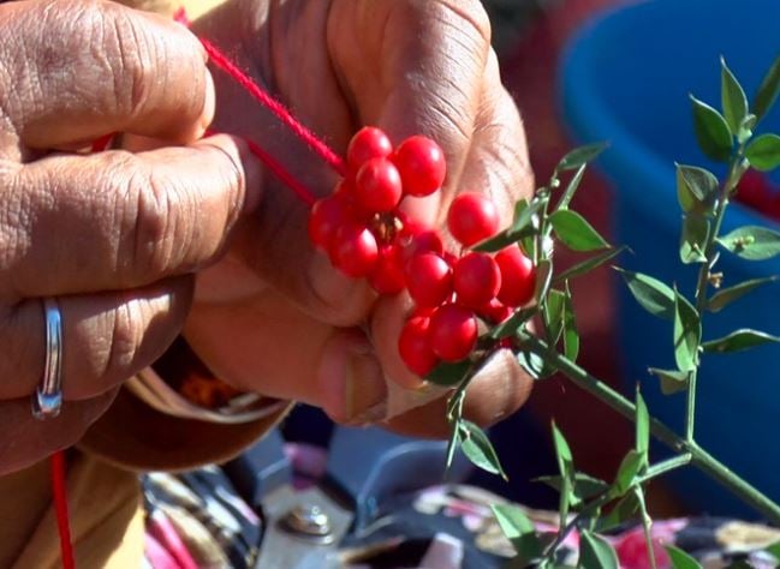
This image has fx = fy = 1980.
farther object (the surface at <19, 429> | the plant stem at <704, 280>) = the surface at <19, 429>
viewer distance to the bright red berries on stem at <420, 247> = 36.5cm
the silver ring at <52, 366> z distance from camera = 38.3cm
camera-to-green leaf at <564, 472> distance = 31.5cm
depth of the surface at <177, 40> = 39.3cm
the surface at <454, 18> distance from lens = 43.1cm
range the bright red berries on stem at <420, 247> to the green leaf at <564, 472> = 6.6cm
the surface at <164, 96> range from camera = 39.0cm
